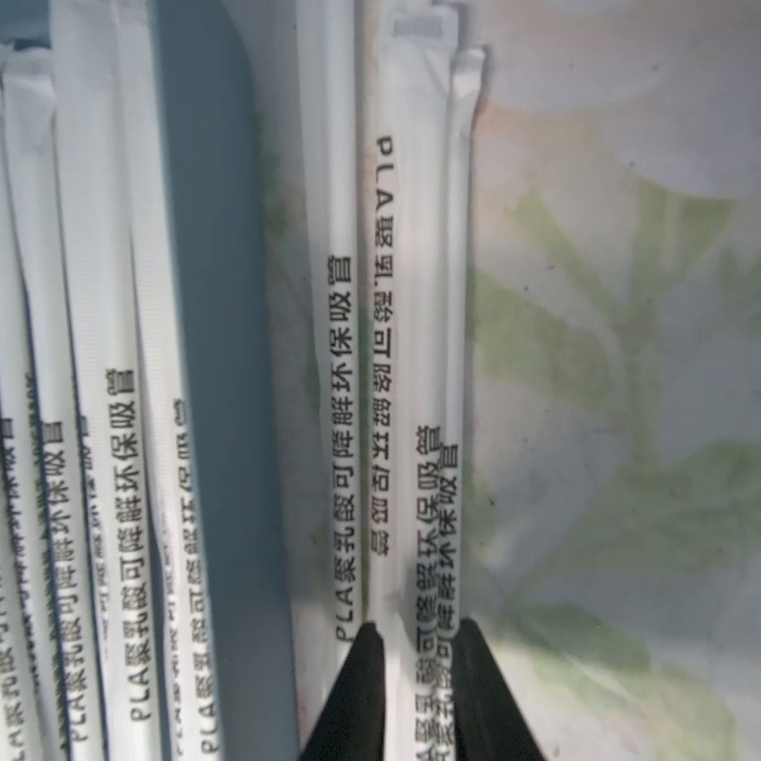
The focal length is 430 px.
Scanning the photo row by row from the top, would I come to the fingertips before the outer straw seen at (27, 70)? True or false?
False.
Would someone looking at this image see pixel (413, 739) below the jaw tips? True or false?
True.
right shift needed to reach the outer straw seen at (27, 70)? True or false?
False.
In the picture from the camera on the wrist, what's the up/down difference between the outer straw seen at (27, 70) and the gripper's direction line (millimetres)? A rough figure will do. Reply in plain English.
Measured in the wrist cam image, the outer straw seen at (27, 70)'s vertical distance from the end effector's aim line is 106 mm up.
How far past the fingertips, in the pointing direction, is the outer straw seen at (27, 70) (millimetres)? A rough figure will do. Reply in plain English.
The along-axis distance from the fingertips to the outer straw seen at (27, 70) works out to 60 mm.
